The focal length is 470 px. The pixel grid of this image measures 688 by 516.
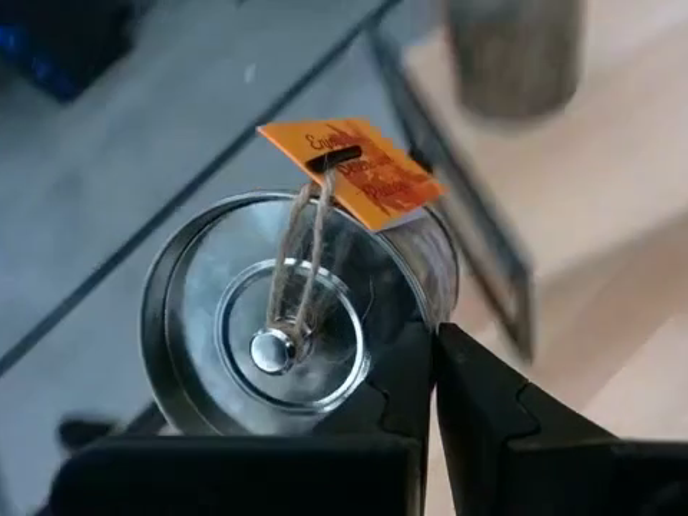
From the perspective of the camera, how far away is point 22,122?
2515 mm

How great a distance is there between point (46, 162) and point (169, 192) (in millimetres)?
816

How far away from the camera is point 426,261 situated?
121 mm

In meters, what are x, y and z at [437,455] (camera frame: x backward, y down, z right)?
(-0.351, 0.152, 0.073)

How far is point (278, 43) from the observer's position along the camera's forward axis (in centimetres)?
206.9

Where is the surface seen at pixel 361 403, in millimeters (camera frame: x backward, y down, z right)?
(-66, 21, 3)

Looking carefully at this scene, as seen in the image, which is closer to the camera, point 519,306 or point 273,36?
point 519,306

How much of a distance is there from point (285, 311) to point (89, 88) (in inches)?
109.21

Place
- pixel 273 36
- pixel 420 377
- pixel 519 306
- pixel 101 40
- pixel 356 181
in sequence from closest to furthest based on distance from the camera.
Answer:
pixel 420 377
pixel 356 181
pixel 519 306
pixel 273 36
pixel 101 40

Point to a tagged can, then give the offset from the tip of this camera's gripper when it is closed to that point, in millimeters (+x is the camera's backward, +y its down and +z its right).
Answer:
(298, 311), offset (-10, -7, -31)

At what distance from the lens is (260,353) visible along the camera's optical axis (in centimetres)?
12.0

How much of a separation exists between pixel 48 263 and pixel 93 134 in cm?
66.0

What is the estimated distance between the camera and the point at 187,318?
0.139 meters

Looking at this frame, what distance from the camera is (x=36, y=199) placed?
219.1 cm

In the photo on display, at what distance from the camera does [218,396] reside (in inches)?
5.41

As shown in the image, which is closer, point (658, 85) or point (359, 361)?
point (359, 361)

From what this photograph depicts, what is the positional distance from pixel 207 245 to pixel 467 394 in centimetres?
8.8

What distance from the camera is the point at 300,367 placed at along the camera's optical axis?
0.416ft
